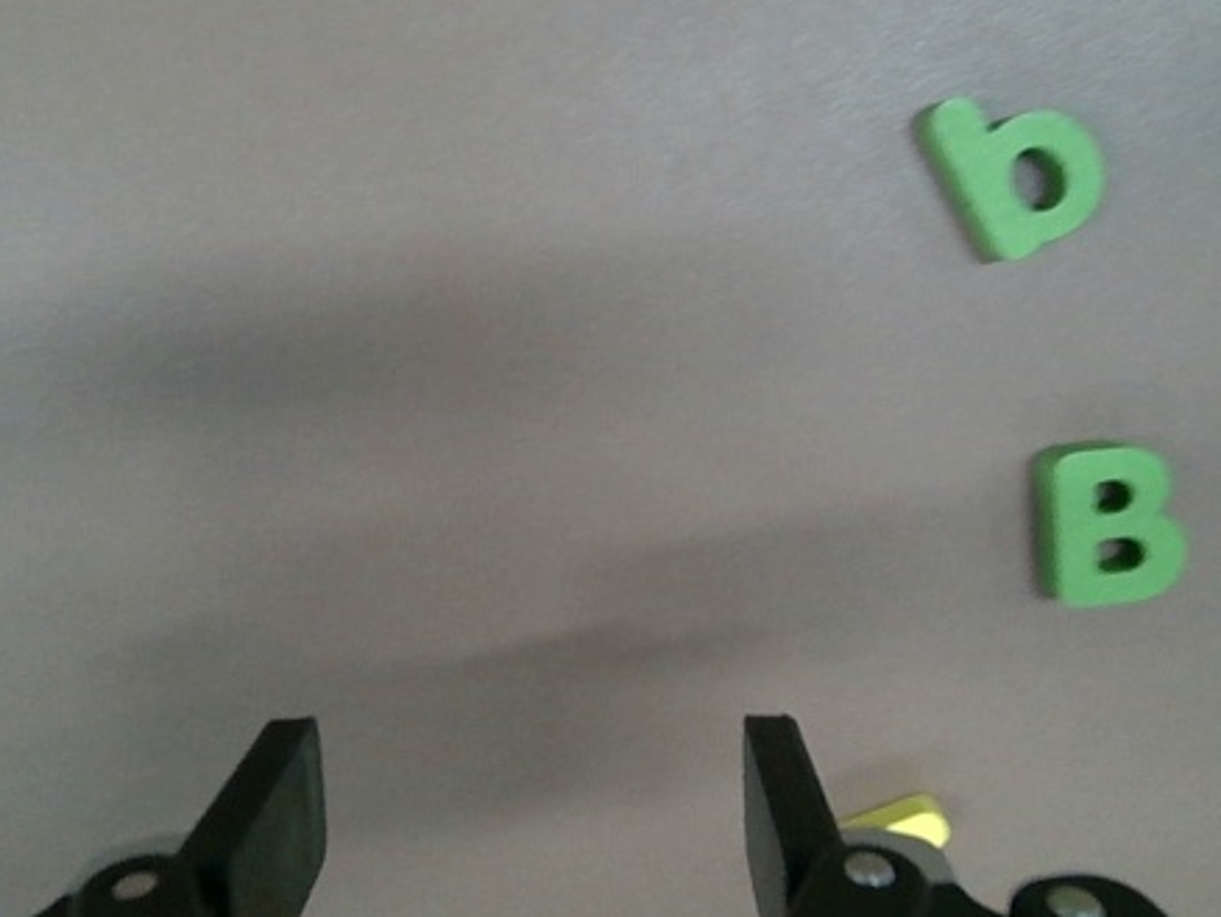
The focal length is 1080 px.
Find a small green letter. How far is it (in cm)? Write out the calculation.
Pixel: (1108, 536)
Opposite edges: (1102, 445), (1118, 603)
Span in the image = sqrt((1118 - 1102)^2 + (603 - 445)^2) = 159 px
Real span: about 3.2 cm
Distance from the camera = focal length * real span / span in the image = 1080 * 3.2 / 159 = 21.7 cm
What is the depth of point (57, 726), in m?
0.22
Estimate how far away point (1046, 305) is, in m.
0.21
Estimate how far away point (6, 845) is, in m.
0.22
